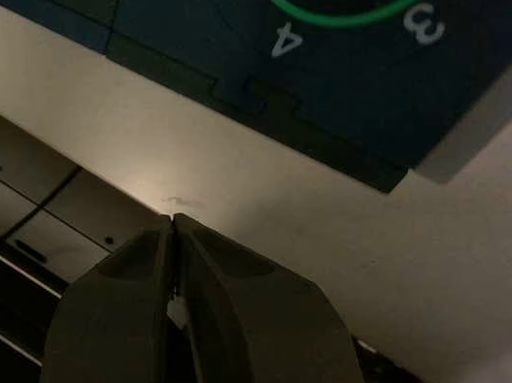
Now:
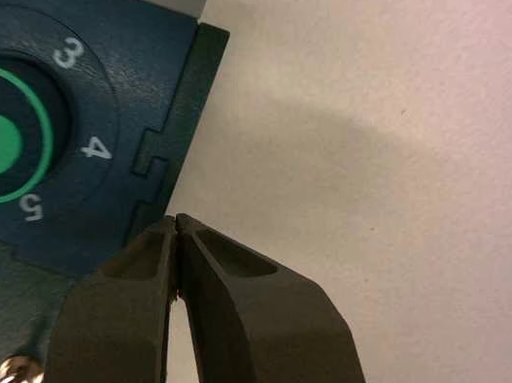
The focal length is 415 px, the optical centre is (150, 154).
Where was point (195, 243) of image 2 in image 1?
on the gripper
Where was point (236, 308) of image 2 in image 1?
on the gripper
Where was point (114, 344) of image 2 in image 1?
on the gripper
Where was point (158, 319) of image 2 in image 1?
on the gripper
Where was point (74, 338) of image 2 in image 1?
on the gripper
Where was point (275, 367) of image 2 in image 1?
on the gripper
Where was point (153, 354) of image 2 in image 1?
on the gripper
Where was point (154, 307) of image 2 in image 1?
on the gripper
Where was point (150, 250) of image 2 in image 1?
on the gripper
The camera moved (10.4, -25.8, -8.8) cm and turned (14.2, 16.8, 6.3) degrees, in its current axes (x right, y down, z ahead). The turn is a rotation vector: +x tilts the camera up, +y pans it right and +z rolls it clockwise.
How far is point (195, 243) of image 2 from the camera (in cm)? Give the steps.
Match in image 1: it moves with the camera, so can't triangulate
Depth ≈ 10.9 cm
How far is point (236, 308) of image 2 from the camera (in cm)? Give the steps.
Match in image 1: it moves with the camera, so can't triangulate
Depth ≈ 7.4 cm
